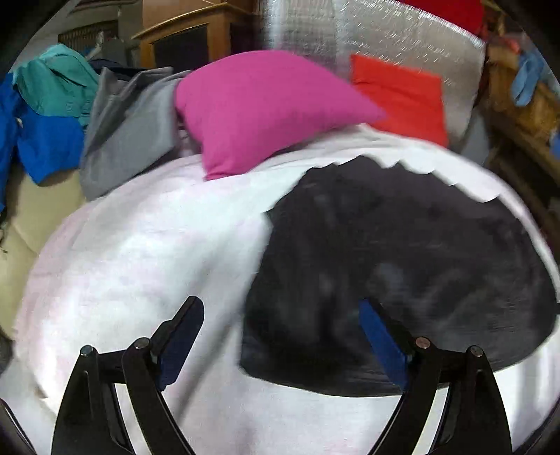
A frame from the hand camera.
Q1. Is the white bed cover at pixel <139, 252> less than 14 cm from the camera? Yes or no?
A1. No

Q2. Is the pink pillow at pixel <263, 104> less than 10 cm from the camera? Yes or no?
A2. No

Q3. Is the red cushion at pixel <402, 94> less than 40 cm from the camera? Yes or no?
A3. No

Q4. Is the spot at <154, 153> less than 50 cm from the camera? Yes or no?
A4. Yes

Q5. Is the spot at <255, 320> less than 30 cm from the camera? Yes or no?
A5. Yes

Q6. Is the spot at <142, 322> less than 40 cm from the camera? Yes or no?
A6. Yes

